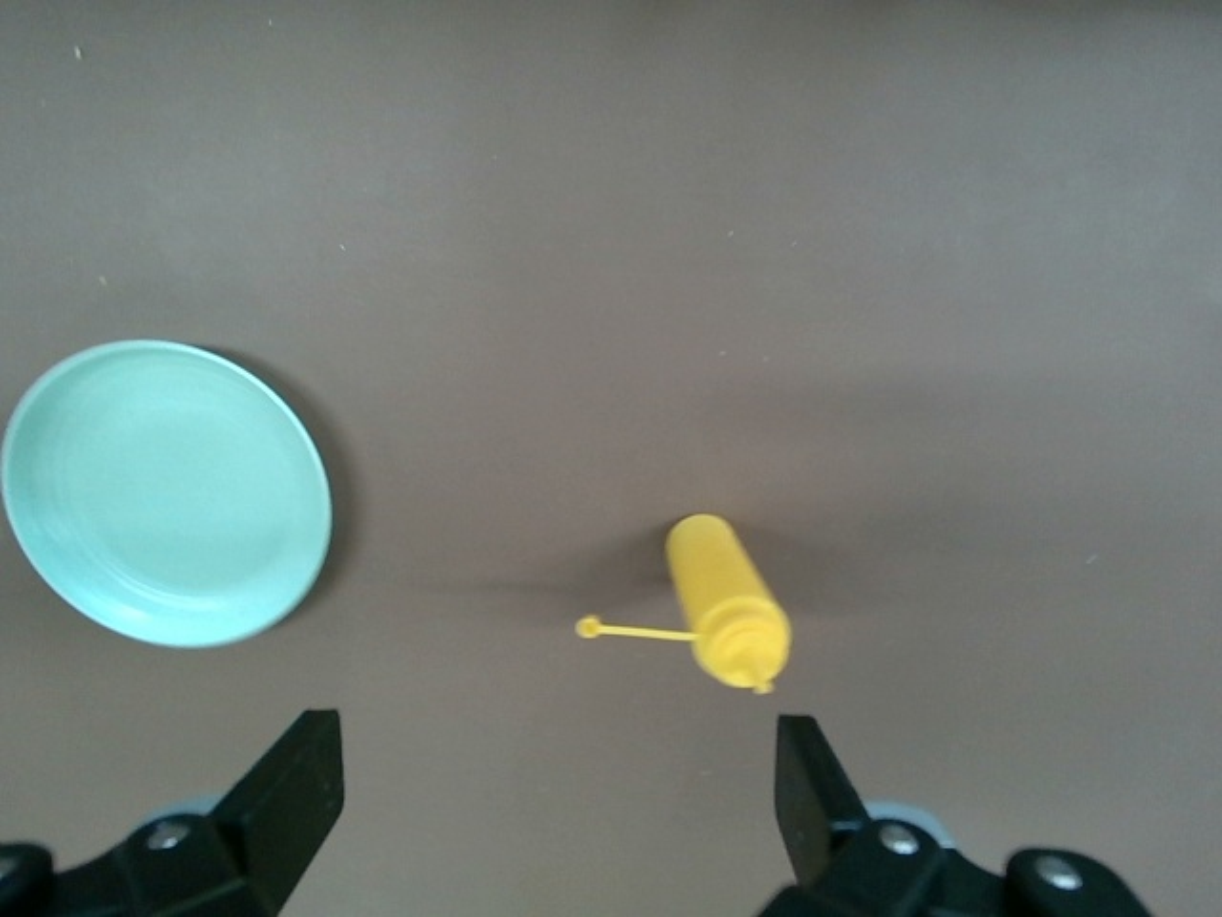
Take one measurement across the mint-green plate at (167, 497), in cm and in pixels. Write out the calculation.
True span ≈ 20.2 cm
Edges: (14, 417), (320, 570)
Span in pixels = √((320 − 14)² + (570 − 417)²) = 342 px
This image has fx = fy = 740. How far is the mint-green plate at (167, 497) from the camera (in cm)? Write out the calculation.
Depth = focal length × true span / span in pixels = 740 × 20.2 / 342 = 43.7 cm
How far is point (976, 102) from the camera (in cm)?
44.3
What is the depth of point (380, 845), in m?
0.556
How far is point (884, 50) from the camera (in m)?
0.434
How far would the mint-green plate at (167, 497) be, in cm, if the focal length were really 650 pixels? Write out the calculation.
Depth = focal length × true span / span in pixels = 650 × 20.2 / 342 = 38.4 cm
